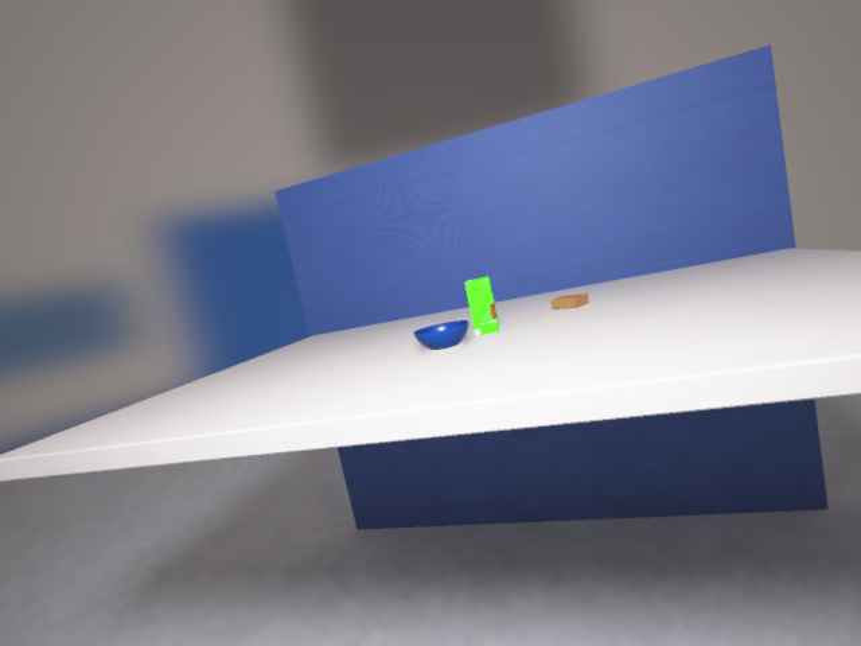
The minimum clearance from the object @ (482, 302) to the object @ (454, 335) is 20 millimetres.
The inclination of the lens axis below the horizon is 6 degrees.
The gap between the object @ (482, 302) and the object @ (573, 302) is 134 millimetres.
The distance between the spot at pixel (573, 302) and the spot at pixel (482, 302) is 193 millimetres.
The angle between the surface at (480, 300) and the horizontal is 90 degrees.
